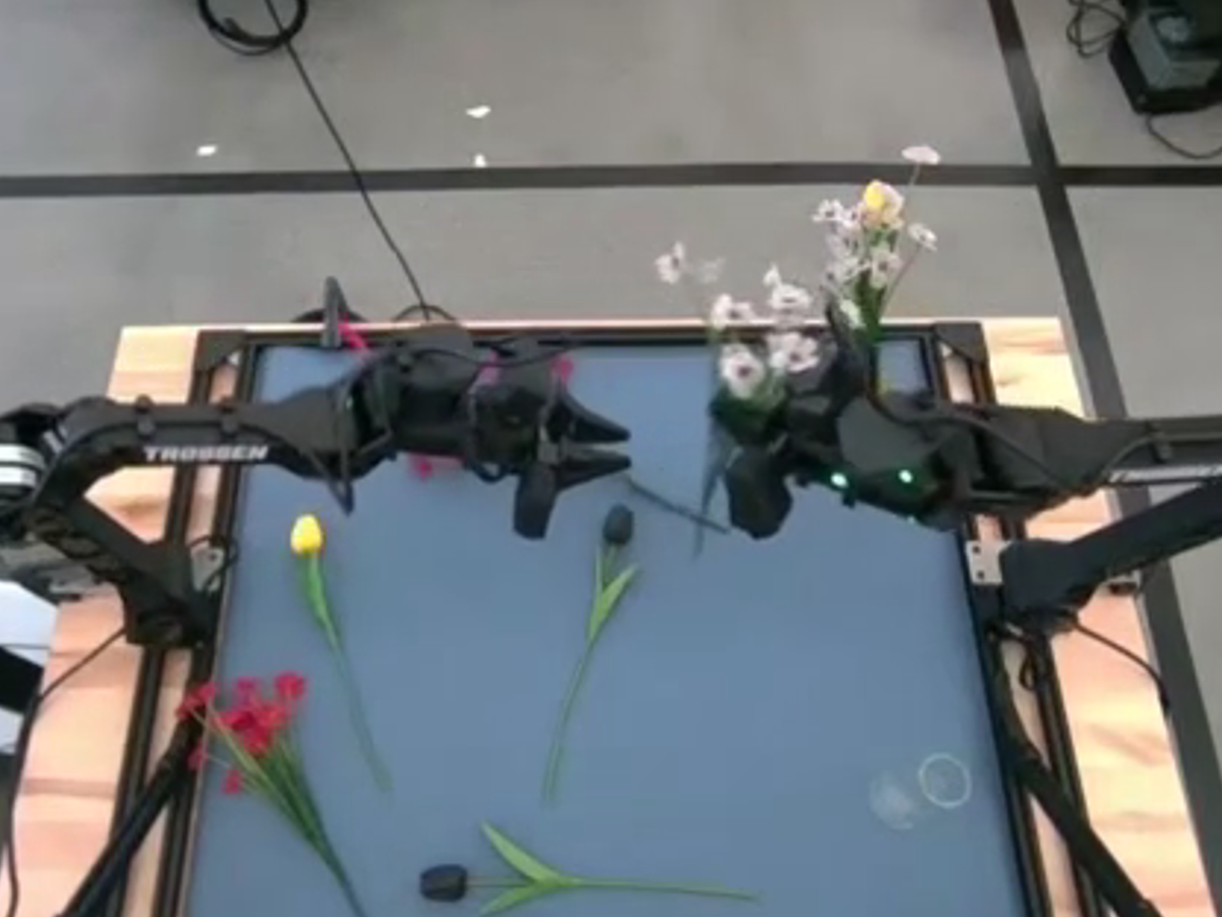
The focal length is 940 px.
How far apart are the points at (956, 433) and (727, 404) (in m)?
0.225
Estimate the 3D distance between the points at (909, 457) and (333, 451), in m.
0.434
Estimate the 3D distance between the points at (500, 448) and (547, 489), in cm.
7.1
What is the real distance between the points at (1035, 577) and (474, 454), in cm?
55.3
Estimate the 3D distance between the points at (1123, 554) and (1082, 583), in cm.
5.8
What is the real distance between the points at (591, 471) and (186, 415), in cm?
32.8
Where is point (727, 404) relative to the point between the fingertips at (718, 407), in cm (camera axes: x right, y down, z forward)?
0.6, -0.2, -0.8
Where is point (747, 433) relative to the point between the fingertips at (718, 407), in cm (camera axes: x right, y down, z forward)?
2.0, 2.4, -2.8
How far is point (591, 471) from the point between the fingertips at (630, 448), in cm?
4.7
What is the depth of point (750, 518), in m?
0.707
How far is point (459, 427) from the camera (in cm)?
78.2
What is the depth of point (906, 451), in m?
0.610
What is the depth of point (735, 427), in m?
0.781
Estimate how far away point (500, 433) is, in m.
0.778
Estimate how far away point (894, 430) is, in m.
0.618
